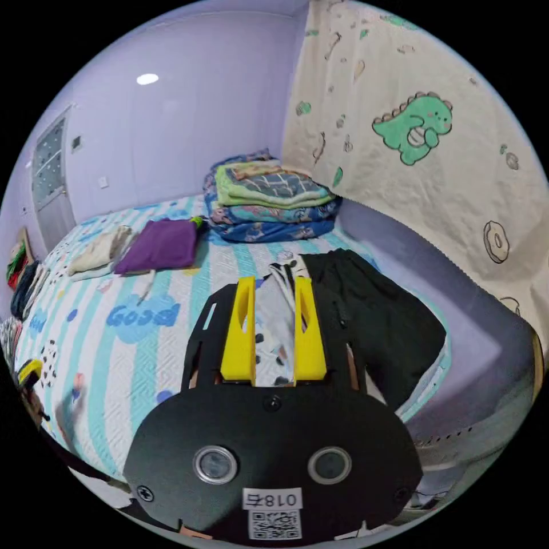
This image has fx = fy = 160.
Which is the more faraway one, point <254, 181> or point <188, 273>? It would be point <254, 181>.
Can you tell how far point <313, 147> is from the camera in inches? Point <313, 147> sits about 23.9 inches away.
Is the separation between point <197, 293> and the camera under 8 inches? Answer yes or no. No.
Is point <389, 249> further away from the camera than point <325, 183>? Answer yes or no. No.
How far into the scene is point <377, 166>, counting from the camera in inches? The depth is 11.7 inches.
